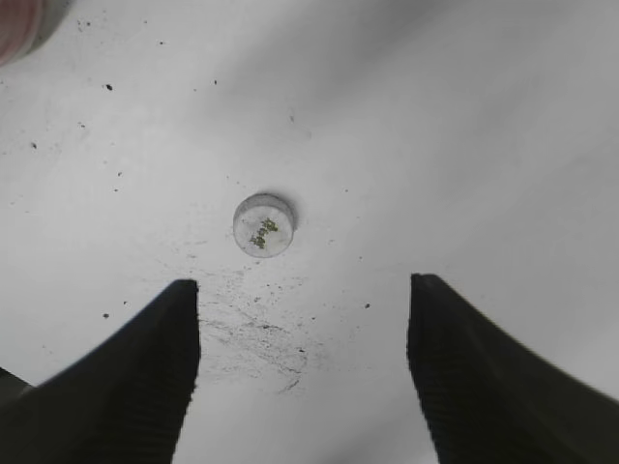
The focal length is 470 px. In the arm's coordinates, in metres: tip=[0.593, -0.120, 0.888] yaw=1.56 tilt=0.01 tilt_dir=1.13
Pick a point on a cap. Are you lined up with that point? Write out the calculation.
Cap: at (263, 225)
Spot straight below the gripper: (299, 169)
Gap right in the picture: about -0.017 m
Gap up in the picture: about -0.024 m
Picture right, in the arm's axes = (cos(yaw), sin(yaw)) = (cos(1.56), sin(1.56)) = (0.011, 1.000)
Picture up, in the arm's axes = (-sin(yaw), cos(yaw)) = (-1.000, 0.011)
Move = gap right * picture right + gap up * picture up = -0.017 * (0.011, 1.000) + (-0.024) * (-1.000, 0.011) = (0.024, -0.017) m
New position = tip + move = (0.593, -0.120) + (0.024, -0.017) = (0.617, -0.137) m
Length of the move = sqrt(0.024^2 + (-0.017)^2) = 0.029 m
Lined up (within 0.02 m)? 0.029 >= 0.02, so no
